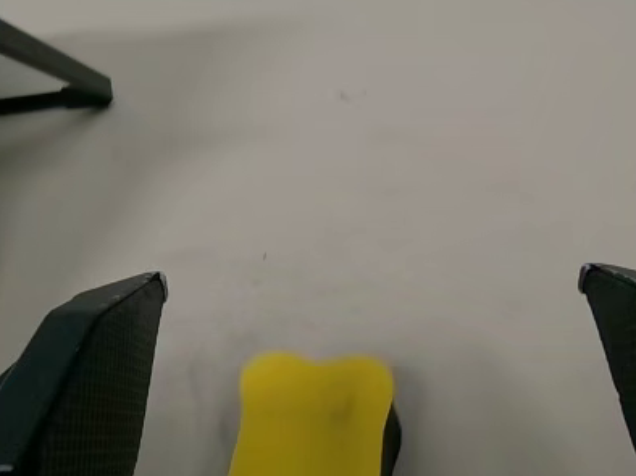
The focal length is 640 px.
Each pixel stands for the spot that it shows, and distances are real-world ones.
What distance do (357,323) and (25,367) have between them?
0.113 m

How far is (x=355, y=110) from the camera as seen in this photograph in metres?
0.237

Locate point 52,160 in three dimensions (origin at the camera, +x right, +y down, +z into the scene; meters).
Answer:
(-0.097, -0.028, 0.230)

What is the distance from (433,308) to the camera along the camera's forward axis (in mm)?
170

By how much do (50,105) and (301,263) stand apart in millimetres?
138

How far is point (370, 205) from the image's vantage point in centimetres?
20.2

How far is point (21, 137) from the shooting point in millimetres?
241

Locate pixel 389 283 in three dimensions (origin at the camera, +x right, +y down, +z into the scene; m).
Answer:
(0.020, 0.013, 0.180)

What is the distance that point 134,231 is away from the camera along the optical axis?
20.2 cm

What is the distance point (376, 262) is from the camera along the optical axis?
0.185 m

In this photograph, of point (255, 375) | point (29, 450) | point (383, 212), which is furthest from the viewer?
point (383, 212)

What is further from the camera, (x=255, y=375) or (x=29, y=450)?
(x=255, y=375)

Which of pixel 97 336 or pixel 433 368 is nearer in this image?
pixel 97 336

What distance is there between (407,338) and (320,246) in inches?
1.68

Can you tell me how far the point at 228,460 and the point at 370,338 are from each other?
0.047 meters

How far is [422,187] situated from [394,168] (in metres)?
0.013

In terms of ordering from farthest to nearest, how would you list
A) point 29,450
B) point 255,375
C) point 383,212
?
point 383,212 > point 255,375 > point 29,450

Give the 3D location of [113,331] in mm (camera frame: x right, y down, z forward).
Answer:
(-26, 12, 79)

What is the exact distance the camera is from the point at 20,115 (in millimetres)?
252

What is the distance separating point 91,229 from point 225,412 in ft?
0.270

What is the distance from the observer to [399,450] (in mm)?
141

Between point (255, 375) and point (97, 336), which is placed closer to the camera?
point (97, 336)

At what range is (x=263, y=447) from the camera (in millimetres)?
125
